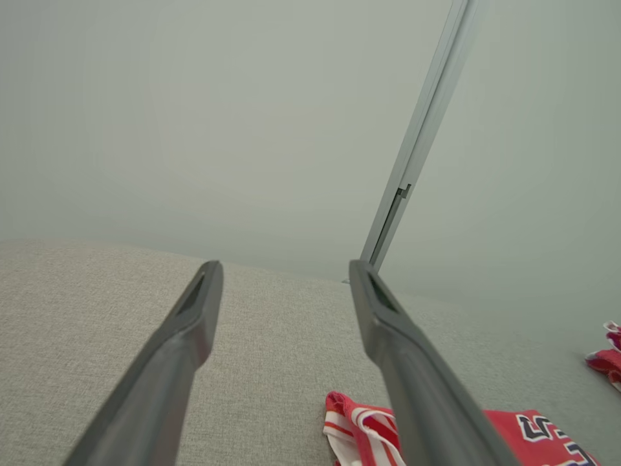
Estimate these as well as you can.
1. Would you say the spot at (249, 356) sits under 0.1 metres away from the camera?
No.
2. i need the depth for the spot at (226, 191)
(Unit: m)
0.684 metres.
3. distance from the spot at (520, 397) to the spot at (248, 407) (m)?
0.285 metres.
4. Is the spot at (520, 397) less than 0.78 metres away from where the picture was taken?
Yes.
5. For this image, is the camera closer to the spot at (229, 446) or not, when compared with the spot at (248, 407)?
Yes.
